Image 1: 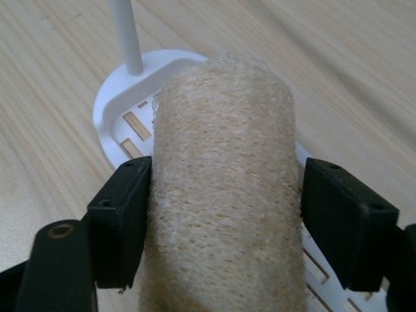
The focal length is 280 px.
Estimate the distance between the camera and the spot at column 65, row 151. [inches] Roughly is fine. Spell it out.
Five inches
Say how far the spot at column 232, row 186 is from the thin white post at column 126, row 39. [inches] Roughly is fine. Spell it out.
Three inches
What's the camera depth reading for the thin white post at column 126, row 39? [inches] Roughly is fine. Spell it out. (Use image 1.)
Four inches
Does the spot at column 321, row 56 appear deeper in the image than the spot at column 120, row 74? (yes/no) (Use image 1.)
Yes
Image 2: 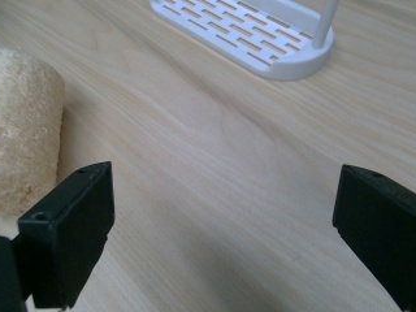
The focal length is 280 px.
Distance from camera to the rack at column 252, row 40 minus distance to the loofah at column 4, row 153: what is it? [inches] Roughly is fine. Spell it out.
Four inches
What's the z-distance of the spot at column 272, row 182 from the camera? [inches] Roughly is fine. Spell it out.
Six inches
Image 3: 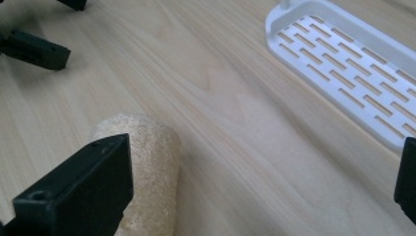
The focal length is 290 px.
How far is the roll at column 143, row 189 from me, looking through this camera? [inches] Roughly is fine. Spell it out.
Five inches
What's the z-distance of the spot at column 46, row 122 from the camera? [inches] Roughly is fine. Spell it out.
Nine inches
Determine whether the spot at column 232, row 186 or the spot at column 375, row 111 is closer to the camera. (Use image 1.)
The spot at column 232, row 186
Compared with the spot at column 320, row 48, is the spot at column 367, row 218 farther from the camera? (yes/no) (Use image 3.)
No
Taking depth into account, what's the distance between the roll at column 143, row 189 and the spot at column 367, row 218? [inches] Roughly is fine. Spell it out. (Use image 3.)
Five inches
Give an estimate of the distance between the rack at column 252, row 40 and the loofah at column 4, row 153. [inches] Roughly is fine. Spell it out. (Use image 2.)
Seven inches
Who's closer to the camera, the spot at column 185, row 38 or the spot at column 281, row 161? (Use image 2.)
The spot at column 281, row 161
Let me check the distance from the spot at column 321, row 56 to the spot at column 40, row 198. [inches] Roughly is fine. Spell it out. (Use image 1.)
Six inches
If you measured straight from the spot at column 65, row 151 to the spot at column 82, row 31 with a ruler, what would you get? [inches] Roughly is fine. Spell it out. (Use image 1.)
Three inches
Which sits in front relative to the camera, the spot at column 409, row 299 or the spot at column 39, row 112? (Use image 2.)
The spot at column 409, row 299
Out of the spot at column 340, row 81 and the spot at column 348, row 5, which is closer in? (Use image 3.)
The spot at column 340, row 81
